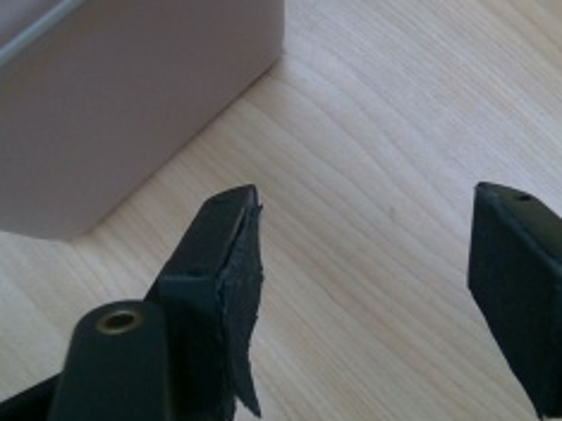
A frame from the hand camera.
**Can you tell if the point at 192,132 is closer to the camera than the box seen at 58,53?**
no

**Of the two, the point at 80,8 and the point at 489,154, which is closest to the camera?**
point at 80,8

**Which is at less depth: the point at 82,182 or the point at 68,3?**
point at 68,3

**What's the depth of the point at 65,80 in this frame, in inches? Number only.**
5.3

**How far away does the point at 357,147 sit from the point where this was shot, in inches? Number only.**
9.3

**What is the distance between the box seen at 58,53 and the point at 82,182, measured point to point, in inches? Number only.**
2.9

